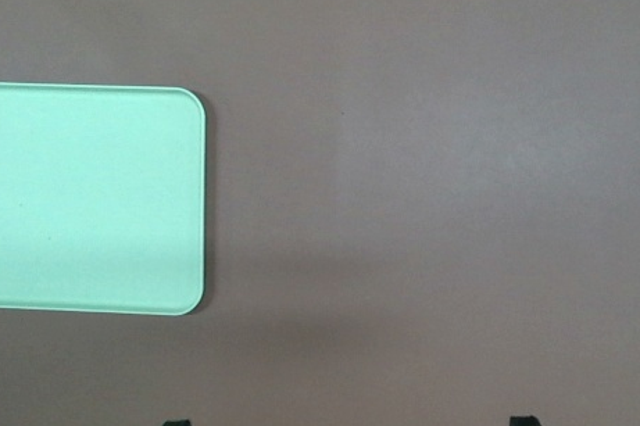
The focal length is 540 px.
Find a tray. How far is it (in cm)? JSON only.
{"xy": [74, 197], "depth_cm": 63.2}
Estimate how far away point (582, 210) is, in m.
0.617
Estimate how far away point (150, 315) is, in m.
0.643
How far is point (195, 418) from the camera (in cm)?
65.1
